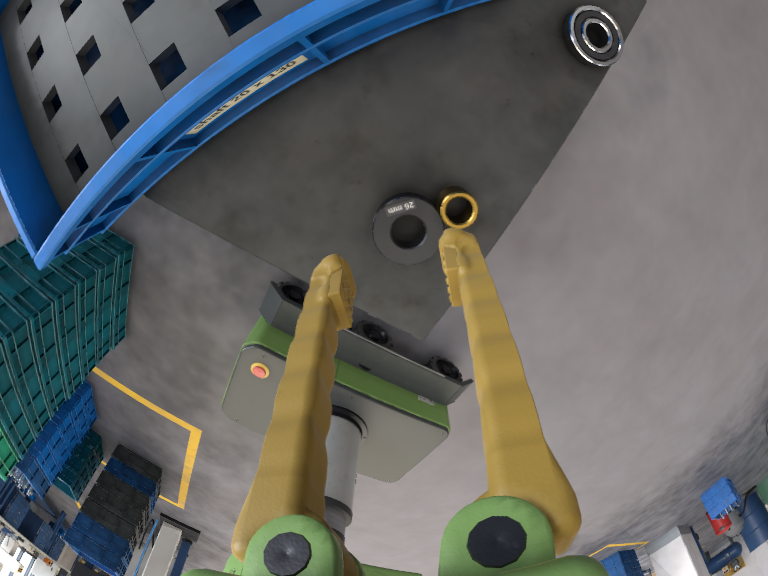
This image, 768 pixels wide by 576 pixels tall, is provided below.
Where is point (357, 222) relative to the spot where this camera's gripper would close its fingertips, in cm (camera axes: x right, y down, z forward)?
(-2.7, -4.1, 9.5)

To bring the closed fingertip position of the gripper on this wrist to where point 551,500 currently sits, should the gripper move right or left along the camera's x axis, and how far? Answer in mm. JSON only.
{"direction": "right", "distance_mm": 22}

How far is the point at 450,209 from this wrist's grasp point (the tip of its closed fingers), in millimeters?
111

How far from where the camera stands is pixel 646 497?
5.420 feet

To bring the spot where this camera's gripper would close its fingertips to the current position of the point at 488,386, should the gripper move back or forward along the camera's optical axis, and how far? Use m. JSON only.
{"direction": "back", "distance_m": 0.096}

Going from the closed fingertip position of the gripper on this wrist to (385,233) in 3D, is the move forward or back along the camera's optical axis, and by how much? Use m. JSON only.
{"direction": "forward", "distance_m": 0.080}

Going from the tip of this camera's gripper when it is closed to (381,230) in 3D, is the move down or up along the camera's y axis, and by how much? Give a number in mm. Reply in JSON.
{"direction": "up", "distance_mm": 31}

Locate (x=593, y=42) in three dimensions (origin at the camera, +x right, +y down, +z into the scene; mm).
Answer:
(167, -196, 190)

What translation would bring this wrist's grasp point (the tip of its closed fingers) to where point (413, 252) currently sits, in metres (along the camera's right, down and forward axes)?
(0.016, -0.016, 0.086)

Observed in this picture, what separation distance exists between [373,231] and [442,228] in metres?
0.051

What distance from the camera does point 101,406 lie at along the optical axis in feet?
4.212

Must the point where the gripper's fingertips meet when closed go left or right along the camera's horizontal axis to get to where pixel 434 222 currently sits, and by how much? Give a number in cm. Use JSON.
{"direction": "right", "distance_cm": 3.1}

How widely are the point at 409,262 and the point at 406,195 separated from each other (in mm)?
51

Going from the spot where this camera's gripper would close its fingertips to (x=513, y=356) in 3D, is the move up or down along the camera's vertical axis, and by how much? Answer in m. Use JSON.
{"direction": "down", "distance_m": 0.028}

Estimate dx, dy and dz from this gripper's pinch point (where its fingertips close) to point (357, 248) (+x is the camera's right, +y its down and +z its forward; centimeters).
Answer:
(-2.8, -2.1, 10.5)

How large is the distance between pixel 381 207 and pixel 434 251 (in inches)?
2.05

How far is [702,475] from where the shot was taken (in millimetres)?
1637

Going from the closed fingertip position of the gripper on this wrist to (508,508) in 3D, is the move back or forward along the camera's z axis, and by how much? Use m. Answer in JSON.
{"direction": "back", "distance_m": 0.127}

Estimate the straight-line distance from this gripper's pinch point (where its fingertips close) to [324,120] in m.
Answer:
0.137

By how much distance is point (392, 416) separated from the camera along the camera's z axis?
0.831 metres
